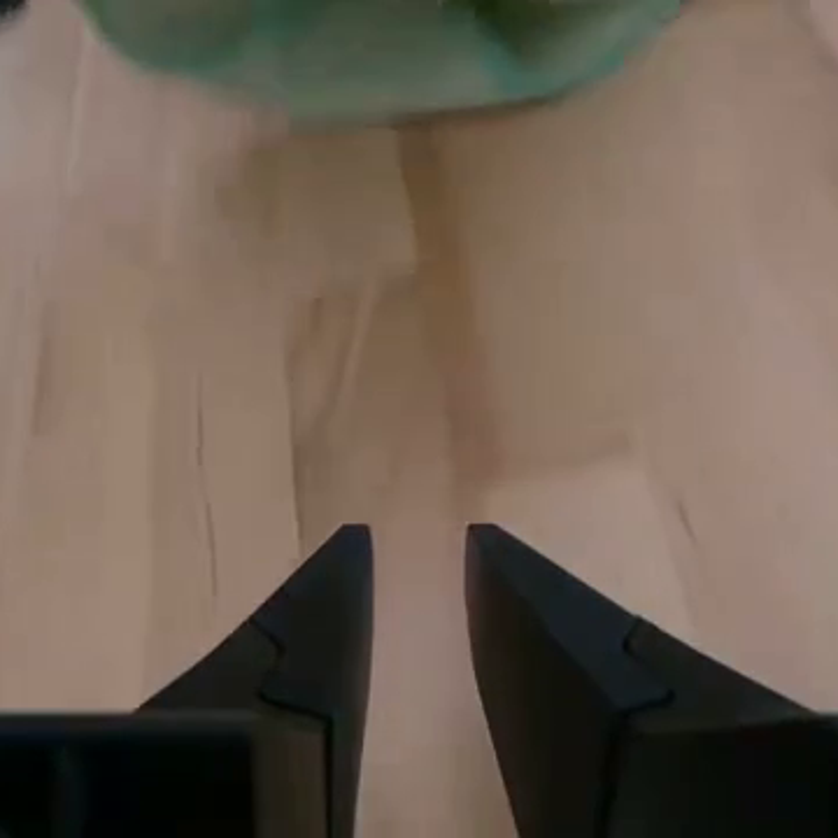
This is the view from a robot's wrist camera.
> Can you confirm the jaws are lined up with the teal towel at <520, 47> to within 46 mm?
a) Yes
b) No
b
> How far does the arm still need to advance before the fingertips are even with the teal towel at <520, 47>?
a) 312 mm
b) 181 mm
b
